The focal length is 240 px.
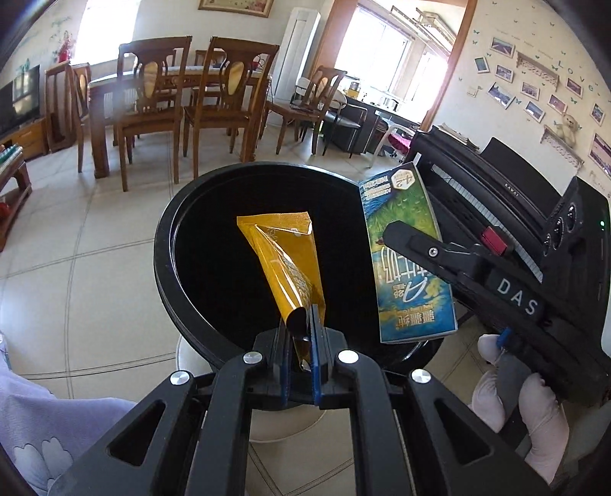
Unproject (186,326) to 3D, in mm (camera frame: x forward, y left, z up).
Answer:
(104, 57, -35)

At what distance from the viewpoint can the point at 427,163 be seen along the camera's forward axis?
138.7cm

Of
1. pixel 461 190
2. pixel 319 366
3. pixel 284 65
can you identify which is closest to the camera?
pixel 319 366

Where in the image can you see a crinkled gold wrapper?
[283,263]

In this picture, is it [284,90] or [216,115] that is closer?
[216,115]

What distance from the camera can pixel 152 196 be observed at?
127.1cm

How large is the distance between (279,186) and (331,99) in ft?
7.549

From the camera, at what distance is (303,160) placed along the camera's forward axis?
2.206 meters

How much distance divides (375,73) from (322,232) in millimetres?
4352

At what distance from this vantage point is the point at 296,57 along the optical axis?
7.471 feet

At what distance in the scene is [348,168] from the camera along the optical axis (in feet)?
7.844

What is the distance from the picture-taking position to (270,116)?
2.710 metres

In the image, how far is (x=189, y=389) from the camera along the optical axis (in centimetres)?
5.9

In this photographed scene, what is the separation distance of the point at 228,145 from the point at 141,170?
0.906m

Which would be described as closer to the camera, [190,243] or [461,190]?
[190,243]

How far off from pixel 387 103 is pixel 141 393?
4392 millimetres

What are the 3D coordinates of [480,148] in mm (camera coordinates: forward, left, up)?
(1167, -1272, 754)

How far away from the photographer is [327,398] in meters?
0.064
